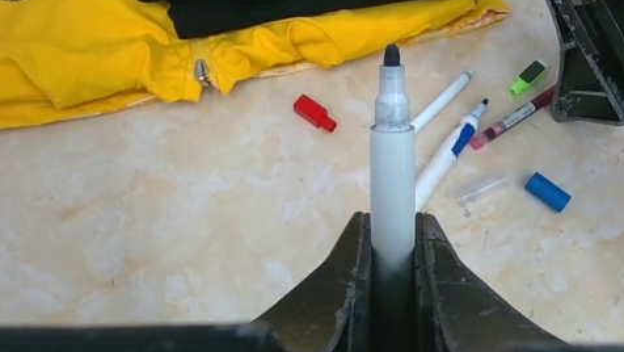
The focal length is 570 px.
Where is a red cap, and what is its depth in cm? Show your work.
Pixel: (313, 113)
Endpoints: (296, 101), (335, 127)
Apparent size = √((335 - 296)² + (127 - 101)²) = 47 px
True size ≈ 3.4 cm
Distance = focal length × true size / apparent size = 570 × 3.4 / 47 = 41.2 cm
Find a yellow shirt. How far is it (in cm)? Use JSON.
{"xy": [0, 37], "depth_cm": 41.2}
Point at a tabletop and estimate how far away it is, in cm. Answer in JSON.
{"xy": [157, 221], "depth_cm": 38.1}
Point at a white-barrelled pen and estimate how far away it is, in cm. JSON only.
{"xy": [392, 149], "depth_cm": 10.9}
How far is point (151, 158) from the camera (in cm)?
40.1
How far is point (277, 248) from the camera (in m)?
0.38
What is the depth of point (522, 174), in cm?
41.7
